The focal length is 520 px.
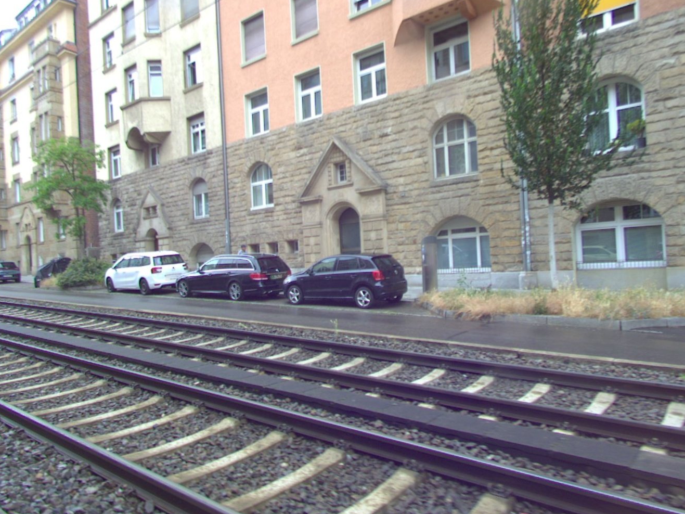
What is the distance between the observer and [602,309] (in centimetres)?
1005

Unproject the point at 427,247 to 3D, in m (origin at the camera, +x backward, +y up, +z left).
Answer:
(-14.95, 0.25, -2.43)

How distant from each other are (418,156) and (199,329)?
10.3 meters

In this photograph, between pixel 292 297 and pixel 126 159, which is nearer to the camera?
pixel 292 297

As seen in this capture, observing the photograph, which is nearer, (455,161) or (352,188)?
(352,188)

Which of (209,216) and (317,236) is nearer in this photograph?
(317,236)

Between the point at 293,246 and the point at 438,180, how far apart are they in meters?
7.30

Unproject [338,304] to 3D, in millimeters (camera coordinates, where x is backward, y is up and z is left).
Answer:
(-15348, -1356, 109)

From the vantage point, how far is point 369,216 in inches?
745

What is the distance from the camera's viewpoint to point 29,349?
27.4 feet

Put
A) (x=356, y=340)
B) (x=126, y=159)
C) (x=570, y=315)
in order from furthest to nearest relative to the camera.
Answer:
1. (x=126, y=159)
2. (x=570, y=315)
3. (x=356, y=340)

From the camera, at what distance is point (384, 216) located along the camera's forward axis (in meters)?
18.5

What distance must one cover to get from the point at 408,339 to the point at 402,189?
34.9ft

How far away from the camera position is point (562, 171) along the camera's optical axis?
38.1 feet

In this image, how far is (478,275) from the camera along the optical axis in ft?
54.1

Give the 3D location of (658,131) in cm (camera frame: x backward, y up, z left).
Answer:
(-1347, 310, -798)

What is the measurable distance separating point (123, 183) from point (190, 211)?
6830 millimetres

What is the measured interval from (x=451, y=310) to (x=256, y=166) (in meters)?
13.7

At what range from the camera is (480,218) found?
53.9 ft

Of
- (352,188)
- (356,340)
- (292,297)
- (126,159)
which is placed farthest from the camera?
(126,159)

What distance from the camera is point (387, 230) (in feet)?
61.1

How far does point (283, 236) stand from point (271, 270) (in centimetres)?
553

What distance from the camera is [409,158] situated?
1800cm
